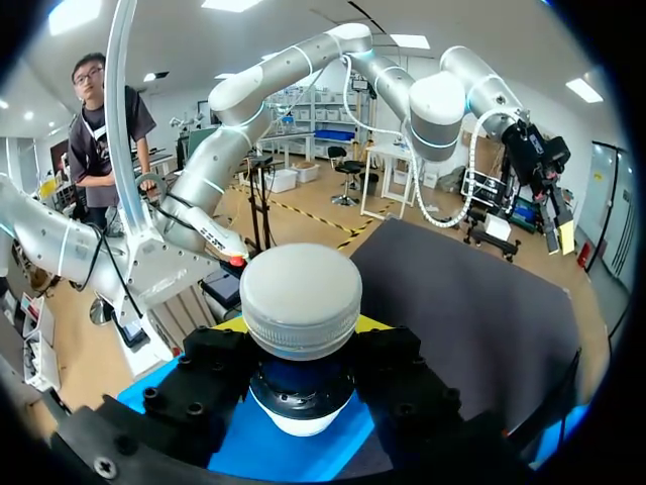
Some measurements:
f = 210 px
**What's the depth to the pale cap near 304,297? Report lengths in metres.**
About 0.066 m.

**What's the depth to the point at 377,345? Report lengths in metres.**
About 0.070 m.

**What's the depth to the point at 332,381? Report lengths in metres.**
About 0.072 m.

